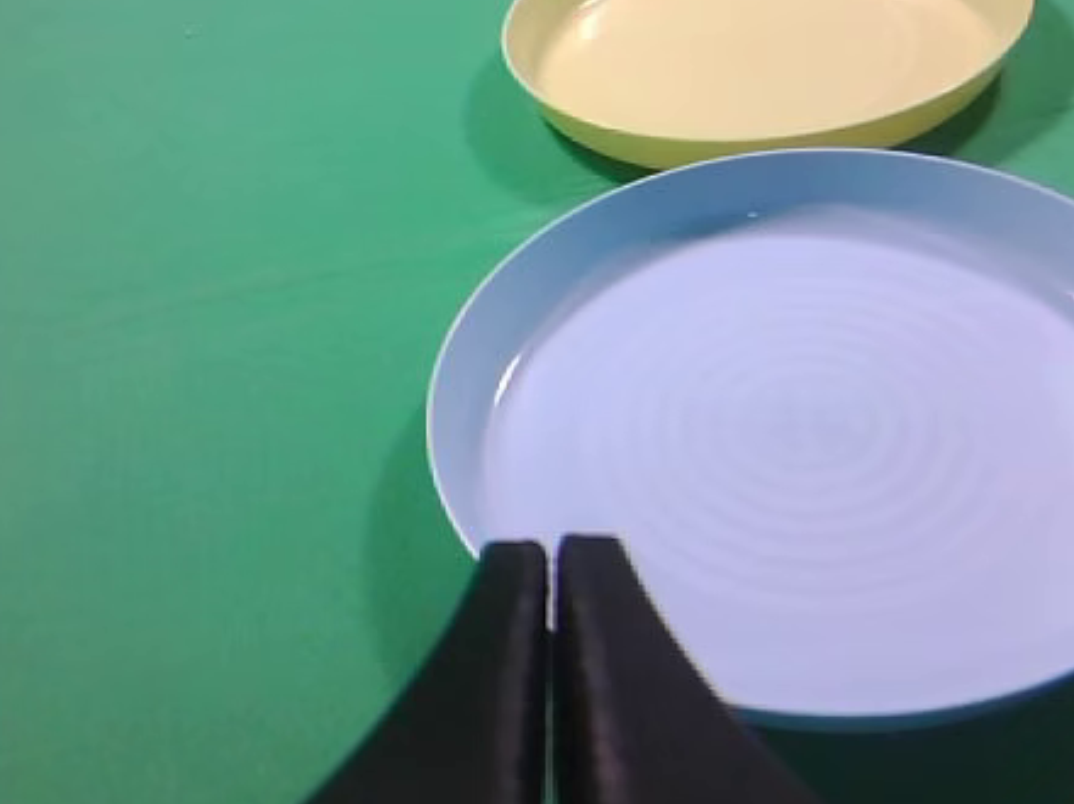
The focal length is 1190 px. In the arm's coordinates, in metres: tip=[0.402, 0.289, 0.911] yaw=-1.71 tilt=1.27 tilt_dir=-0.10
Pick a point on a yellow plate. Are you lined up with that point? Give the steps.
Yellow plate: pixel (770, 25)
Spot straight below the gripper: below the image
Offset right in the image ≈ 0.077 m
Offset up in the image ≈ 0.381 m
Image right, in the arm's axes = (cos(yaw), sin(yaw)) = (cos(-1.71), sin(-1.71)) = (-0.139, -0.990)
Image up, in the arm's axes = (-sin(yaw), cos(yaw)) = (0.990, -0.139)
Move = offset right * image right + offset up * image up = 0.077 * (-0.139, -0.990) + 0.381 * (0.990, -0.139) = (0.366, -0.129) m
Goal = tip + move = (0.402, 0.289) + (0.366, -0.129) = (0.768, 0.160) m
Length of the move = sqrt(0.366^2 + (-0.129)^2) = 0.388 m
Lined up (within 0.02 m)? 0.388 >= 0.02, so no
